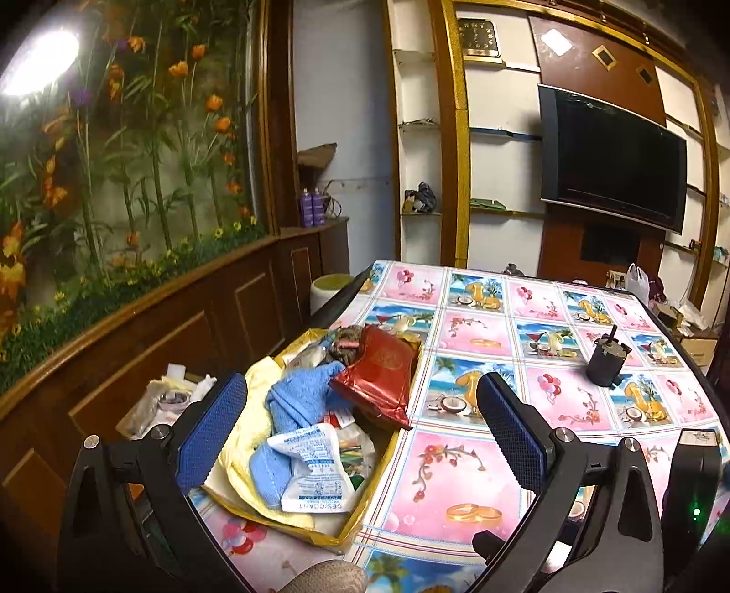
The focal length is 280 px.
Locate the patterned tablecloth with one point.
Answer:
(502,338)

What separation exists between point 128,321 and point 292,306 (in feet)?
3.15

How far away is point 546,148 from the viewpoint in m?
1.10

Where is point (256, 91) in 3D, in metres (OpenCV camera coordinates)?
(-0.521, -1.024, 1.040)

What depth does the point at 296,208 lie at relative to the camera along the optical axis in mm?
1516

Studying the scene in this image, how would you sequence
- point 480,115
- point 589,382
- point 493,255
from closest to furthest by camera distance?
point 589,382
point 480,115
point 493,255

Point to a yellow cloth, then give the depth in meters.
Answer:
(249, 438), 0.222 meters

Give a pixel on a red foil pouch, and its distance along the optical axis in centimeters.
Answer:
(383, 370), 28.0 centimeters

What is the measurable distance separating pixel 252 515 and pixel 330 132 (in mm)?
1935

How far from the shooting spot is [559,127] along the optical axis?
1018 mm

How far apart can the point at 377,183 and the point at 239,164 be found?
866 mm

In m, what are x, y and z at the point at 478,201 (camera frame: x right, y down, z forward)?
(0.682, -0.564, 1.479)

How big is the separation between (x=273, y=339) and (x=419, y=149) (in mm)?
1359

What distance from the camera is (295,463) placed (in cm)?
19.5

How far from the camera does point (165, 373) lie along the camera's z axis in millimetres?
781

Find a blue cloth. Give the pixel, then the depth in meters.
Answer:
(297,402), 0.238 meters

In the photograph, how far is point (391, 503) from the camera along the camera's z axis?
8.18 inches

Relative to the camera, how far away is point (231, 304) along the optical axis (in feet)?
3.65

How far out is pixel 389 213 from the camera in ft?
5.66

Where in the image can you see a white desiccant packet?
(315, 475)

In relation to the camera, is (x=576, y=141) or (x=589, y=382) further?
(x=576, y=141)

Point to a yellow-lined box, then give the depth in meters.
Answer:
(361,516), 0.160 meters

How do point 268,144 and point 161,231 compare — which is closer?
point 161,231
